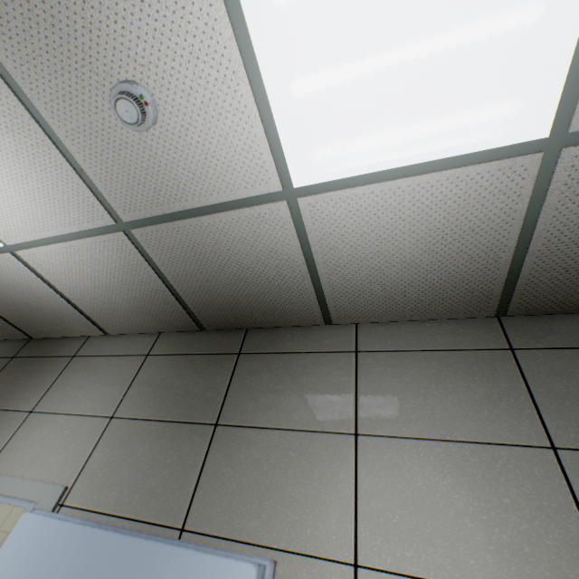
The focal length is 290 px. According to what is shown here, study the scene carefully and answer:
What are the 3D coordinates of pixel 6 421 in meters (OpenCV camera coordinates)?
(-2.17, 1.01, 2.22)

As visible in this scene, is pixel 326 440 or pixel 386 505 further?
pixel 326 440

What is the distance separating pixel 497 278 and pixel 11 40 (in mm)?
2313

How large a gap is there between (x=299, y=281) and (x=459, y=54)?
46.3 inches

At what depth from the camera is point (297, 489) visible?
137cm

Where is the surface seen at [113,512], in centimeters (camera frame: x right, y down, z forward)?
(-93, 118, 153)

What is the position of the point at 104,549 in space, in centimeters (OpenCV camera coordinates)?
(-81, 114, 127)

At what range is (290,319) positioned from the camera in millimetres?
2016

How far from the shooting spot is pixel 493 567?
1032 millimetres

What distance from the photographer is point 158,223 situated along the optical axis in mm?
1604

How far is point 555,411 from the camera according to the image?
1.30 metres

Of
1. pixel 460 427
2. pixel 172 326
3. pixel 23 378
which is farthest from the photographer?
pixel 23 378

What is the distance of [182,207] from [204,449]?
1.33m

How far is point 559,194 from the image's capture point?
1156 mm

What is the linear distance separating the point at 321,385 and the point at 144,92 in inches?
64.1

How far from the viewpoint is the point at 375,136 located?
1.11m

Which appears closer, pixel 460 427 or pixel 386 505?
pixel 386 505

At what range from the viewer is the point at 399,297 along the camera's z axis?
170 cm

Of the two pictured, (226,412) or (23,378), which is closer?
(226,412)

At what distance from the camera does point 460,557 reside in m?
1.07

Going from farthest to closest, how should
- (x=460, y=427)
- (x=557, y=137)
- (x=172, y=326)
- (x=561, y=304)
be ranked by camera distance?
1. (x=172, y=326)
2. (x=561, y=304)
3. (x=460, y=427)
4. (x=557, y=137)

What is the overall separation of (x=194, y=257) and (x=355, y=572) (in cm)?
165

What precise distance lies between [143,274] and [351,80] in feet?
5.33
